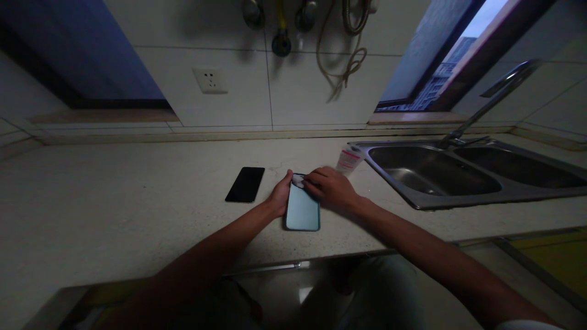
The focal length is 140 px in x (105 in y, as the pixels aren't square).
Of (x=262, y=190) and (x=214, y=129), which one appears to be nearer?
(x=262, y=190)

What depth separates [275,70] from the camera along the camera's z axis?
0.478 meters

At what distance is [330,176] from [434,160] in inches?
27.00

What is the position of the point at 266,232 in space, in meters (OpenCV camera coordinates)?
(-0.052, 0.186, 0.298)

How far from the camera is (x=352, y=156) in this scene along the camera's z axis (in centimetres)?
36.9

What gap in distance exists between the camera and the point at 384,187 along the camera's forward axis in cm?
41.7

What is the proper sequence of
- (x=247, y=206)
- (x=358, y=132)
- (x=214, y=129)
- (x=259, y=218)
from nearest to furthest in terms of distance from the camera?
(x=259, y=218), (x=247, y=206), (x=214, y=129), (x=358, y=132)

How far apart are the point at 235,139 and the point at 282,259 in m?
0.613

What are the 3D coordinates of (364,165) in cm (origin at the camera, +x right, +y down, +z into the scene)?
(25.6, -0.1, 50.0)

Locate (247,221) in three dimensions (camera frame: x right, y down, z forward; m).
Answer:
(-0.080, 0.138, 0.266)

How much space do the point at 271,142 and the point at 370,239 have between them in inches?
22.18

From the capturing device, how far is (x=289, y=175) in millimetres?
333

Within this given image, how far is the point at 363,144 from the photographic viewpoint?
64.9cm

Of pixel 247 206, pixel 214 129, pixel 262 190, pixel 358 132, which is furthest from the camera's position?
pixel 358 132

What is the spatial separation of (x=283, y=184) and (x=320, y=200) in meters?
0.101

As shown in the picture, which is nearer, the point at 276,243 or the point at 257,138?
the point at 276,243

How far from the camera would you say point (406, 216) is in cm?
33.6

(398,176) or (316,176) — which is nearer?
(316,176)

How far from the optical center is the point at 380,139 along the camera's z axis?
70.7 centimetres

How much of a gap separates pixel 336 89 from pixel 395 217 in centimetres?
57.1

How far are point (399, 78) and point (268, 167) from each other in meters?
1.001

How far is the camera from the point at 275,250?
0.268 metres

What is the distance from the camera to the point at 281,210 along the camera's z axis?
0.987ft
